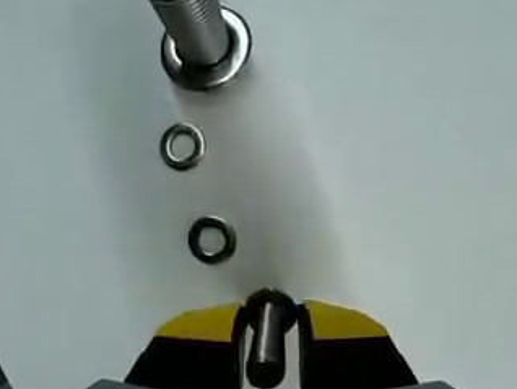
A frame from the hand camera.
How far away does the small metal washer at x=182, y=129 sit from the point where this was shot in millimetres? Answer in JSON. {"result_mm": 141}
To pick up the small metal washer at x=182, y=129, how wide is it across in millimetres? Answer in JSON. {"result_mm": 19}
